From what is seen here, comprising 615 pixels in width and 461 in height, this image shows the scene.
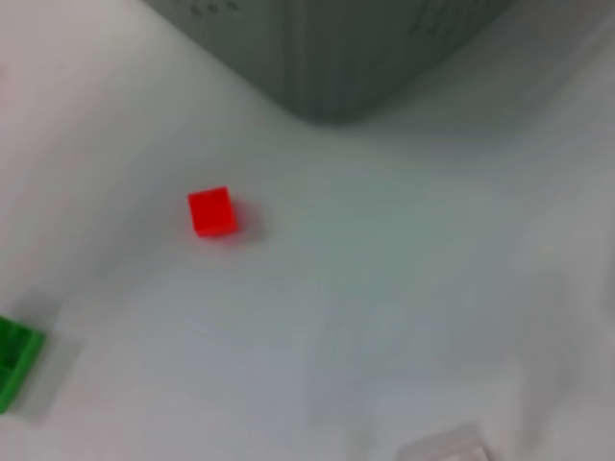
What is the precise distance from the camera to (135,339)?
220 millimetres

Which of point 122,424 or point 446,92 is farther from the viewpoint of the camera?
point 446,92

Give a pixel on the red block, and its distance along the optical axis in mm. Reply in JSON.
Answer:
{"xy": [212, 212], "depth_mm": 222}

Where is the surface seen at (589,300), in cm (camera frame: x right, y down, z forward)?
(10.6, 2.5, 22.6)

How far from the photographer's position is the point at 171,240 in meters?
0.23

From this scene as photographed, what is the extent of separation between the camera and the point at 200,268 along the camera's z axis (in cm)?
22.8

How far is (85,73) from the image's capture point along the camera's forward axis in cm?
25.3

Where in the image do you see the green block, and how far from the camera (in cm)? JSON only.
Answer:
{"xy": [14, 365], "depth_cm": 21.0}

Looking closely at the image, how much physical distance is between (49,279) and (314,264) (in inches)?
4.03

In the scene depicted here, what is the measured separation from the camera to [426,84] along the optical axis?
253 millimetres

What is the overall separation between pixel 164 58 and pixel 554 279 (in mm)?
187

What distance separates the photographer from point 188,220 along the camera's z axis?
234mm

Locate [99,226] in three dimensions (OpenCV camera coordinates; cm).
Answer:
(-8.5, -0.3, 23.3)

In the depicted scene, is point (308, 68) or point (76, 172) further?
point (76, 172)

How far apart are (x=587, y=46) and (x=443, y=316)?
0.459 feet

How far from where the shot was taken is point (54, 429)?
211mm

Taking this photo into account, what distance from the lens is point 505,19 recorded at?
0.861ft

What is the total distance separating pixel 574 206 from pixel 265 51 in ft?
0.45
